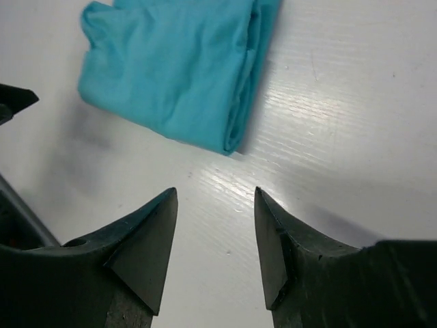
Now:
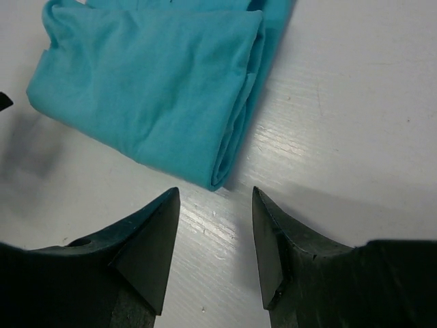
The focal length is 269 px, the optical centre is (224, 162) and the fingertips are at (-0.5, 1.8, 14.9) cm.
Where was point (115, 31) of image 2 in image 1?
[137, 27]
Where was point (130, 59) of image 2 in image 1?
[151, 51]
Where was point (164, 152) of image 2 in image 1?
[186, 126]
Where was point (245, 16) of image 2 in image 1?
out of view
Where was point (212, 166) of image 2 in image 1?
[223, 135]
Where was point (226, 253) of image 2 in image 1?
[243, 206]
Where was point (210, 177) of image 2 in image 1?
[223, 144]
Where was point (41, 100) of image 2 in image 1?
[89, 94]
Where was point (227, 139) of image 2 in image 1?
[234, 110]
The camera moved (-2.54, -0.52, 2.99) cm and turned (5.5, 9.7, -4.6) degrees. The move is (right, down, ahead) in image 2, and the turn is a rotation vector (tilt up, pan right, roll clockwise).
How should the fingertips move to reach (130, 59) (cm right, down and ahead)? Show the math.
Same point in image 1: (151, 51)
Lens distortion: small
With the camera's turn undone = (151, 51) rotated by (-5.5, -9.7, 4.6) degrees = (112, 67)
Shift in x = 112 - 130 = -18 px
Pixels from centre = 112 - 224 = -112 px
Depth = (focal length * move right - pixels from centre * move ahead) / shift = (269 * (-2.54) - (-112) * 2.99) / (-18) = (-683.26 - (-334.88)) / (-18) = -348.38 / (-18) = 19.4 cm
Right of the camera = (x - centre x) * depth / focal length = (130 - 224) * 19.4 / 269 = -6.8 cm
Down from the camera = (y - centre y) * depth / focal length = (59 - 162) * 19.4 / 269 = -7.4 cm
Offset = (right, down, depth) - fingertips = (-6.8, -7.4, 19.4) - (-0.5, 1.8, 14.9) = (-6.3, -9.2, 4.5) cm
Would the fingertips close on that exact spot? no
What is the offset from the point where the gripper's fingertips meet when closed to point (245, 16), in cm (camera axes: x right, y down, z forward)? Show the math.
Same point in image 1: out of view, so can't triangulate
Depth by eye: about 15.8 cm
Right of the camera = (x - centre x) * depth / focal length = (245 - 224) * 15.8 / 269 = 1.2 cm
Down from the camera = (y - centre y) * depth / focal length = (16 - 162) * 15.8 / 269 = -8.6 cm
Offset = (right, down, depth) - fingertips = (1.2, -8.6, 15.8) - (-0.5, 1.8, 14.9) = (1.7, -10.4, 0.9) cm
Would the fingertips close on that exact spot? no
